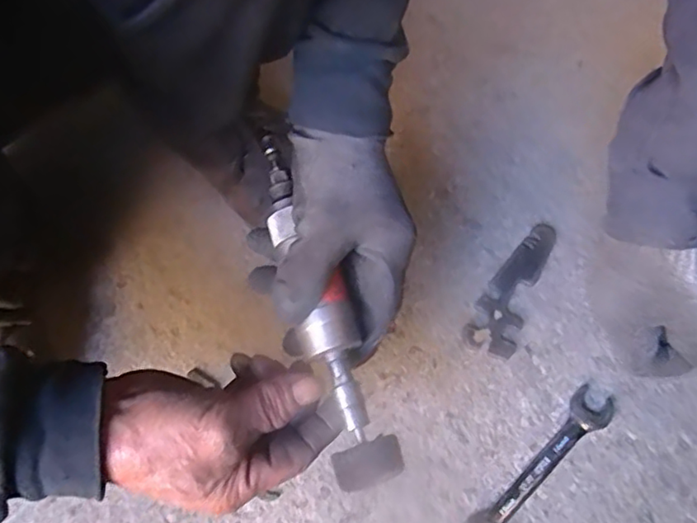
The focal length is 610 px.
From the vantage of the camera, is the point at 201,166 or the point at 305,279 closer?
the point at 305,279

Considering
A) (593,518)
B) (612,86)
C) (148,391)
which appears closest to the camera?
(148,391)

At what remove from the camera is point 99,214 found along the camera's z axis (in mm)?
576

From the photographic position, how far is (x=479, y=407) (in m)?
0.504

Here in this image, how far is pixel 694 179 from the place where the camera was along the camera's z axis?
36.7cm

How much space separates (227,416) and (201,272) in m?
0.230

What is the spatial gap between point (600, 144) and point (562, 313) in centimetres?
21.5

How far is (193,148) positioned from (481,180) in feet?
0.930

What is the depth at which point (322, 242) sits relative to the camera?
0.361 metres

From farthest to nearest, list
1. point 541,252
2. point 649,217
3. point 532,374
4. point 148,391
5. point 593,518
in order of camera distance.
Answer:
point 541,252
point 532,374
point 593,518
point 649,217
point 148,391

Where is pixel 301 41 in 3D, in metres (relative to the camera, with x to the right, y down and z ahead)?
(-0.029, -0.136, 0.374)

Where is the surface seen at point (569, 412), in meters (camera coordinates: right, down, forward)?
(0.185, 0.126, 0.499)

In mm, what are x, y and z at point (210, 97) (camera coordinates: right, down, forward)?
(-90, -108, 404)

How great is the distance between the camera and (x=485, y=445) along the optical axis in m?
0.489

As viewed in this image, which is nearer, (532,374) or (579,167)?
(532,374)

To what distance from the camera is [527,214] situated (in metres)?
0.596

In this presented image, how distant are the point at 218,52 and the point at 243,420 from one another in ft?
0.680

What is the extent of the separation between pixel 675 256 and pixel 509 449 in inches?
7.96

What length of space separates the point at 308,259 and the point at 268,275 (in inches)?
2.49

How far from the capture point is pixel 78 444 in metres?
0.331

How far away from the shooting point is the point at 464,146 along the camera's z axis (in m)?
0.636

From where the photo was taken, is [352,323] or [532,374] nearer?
[352,323]

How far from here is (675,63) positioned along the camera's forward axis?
0.347 meters
